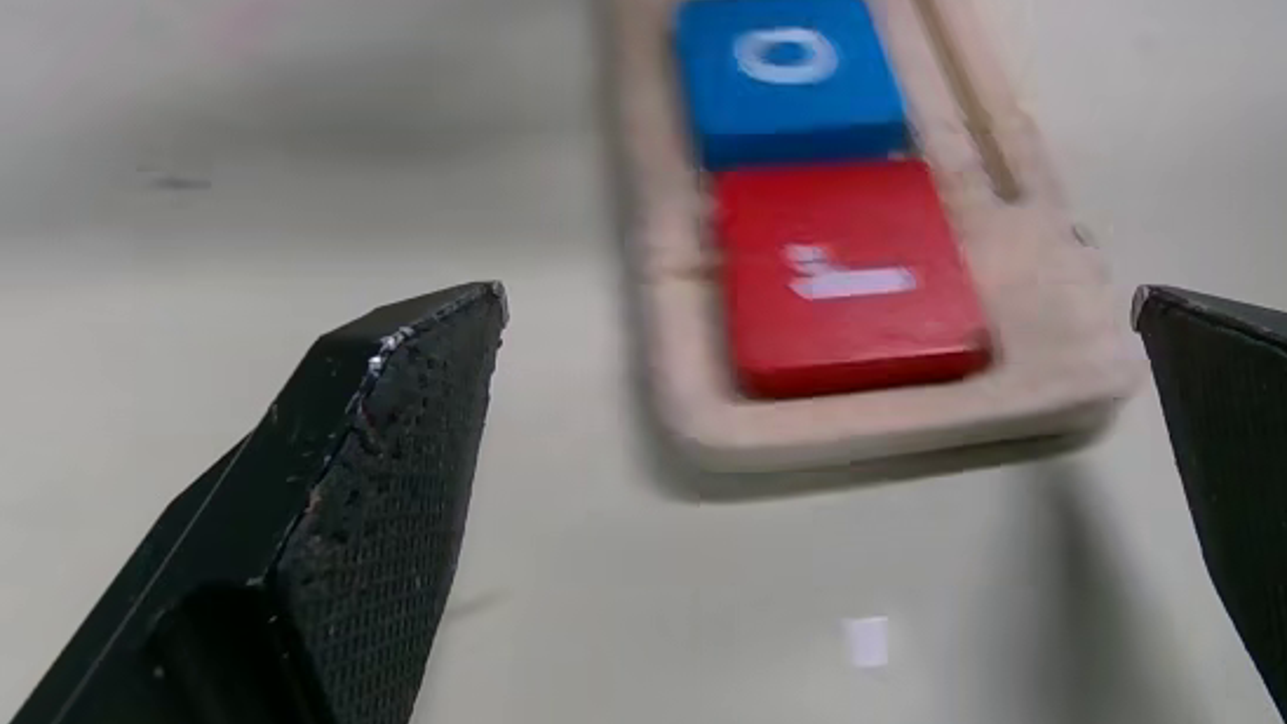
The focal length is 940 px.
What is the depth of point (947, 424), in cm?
11.4
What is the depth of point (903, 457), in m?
0.115
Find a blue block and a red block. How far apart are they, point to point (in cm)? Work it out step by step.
Blue block: at (787, 76), depth ≈ 14.3 cm
Red block: at (848, 295), depth ≈ 12.0 cm
Offset in the image plane ≈ 3.3 cm
Depth offset = 14.3 - 12.0 = 2.3 cm
Distance = √(offset in the image plane² + depth offset²) = √(3.3² + 2.3²) = 4.0 cm
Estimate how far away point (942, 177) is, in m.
0.140
